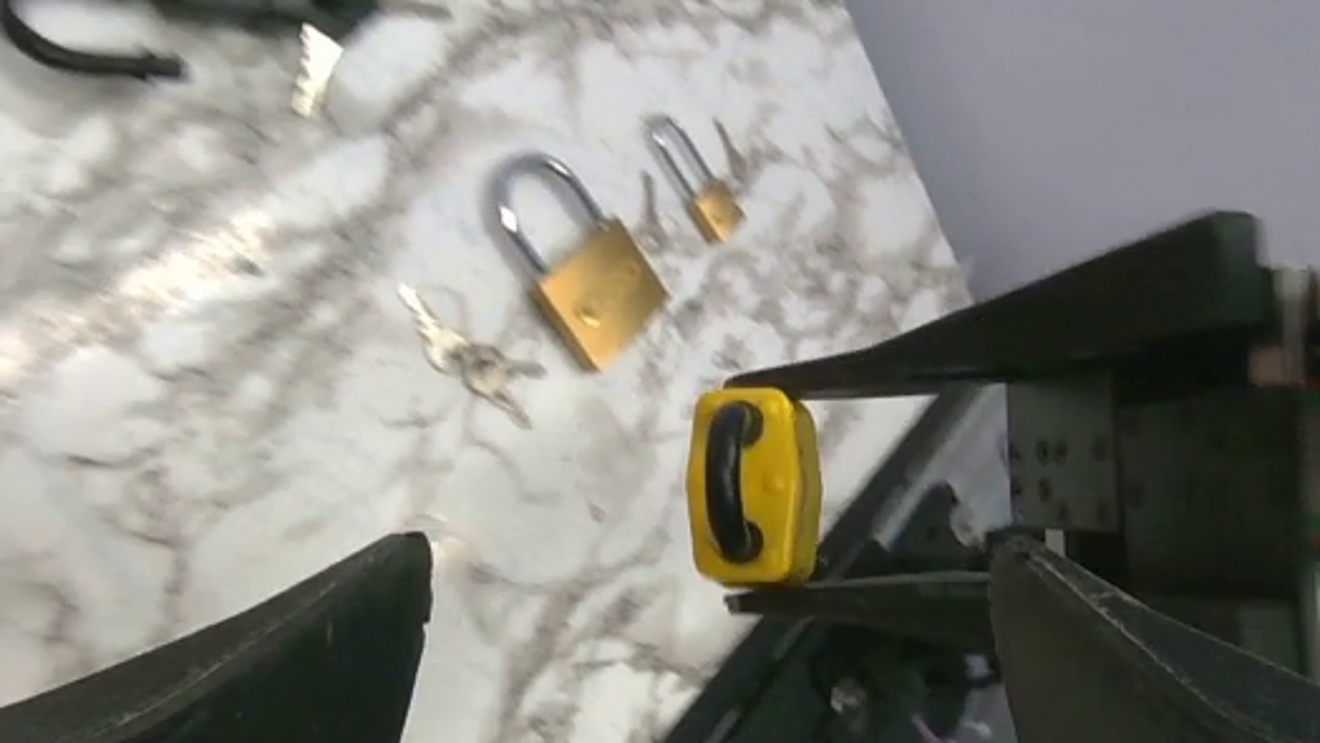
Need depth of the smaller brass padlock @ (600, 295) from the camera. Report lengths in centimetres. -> 47.4 centimetres
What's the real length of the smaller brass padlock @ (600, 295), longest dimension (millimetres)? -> 101 millimetres
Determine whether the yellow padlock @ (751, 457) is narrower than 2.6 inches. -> yep
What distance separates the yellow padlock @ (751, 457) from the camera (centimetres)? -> 22.5 centimetres
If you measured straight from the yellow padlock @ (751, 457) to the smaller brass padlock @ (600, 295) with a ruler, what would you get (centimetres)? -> 26.8 centimetres
